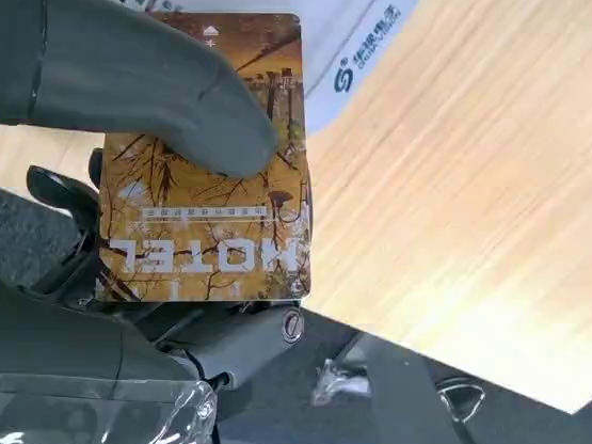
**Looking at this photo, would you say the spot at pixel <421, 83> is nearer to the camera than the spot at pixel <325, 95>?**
No.

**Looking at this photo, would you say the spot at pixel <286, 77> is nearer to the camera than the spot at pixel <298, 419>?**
Yes.

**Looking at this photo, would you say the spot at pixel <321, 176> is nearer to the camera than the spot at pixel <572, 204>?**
Yes.

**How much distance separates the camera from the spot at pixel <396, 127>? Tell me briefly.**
Roughly 9.3 inches.

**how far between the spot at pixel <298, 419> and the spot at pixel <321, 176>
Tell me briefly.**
It comes to 64.3 inches.

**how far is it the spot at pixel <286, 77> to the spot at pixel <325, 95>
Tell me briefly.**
Around 2.5 inches, point to point.

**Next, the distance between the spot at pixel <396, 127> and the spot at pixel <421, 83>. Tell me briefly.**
approx 0.9 inches

